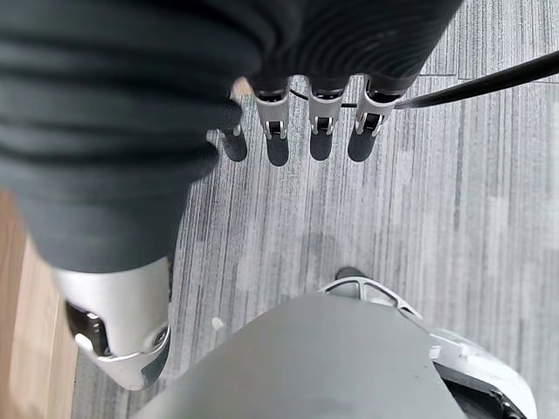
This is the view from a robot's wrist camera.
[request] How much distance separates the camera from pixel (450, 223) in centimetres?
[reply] 58.3
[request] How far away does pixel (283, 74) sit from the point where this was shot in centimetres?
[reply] 9.0
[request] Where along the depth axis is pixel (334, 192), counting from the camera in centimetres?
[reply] 61.8
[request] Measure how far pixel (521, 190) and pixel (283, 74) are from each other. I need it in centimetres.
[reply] 71.7
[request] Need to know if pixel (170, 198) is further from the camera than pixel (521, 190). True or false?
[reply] false
